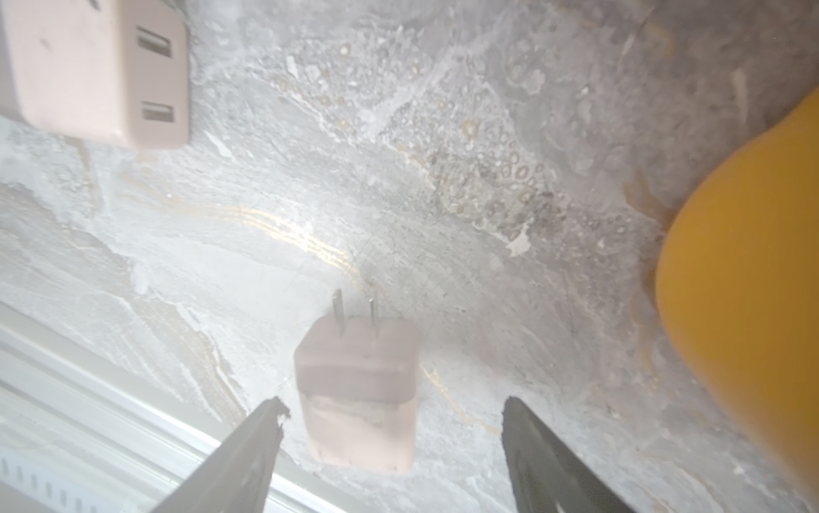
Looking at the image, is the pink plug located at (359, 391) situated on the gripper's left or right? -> Left, as far as I can tell.
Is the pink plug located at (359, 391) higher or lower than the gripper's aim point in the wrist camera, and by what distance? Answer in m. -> A correction of 0.011 m up.
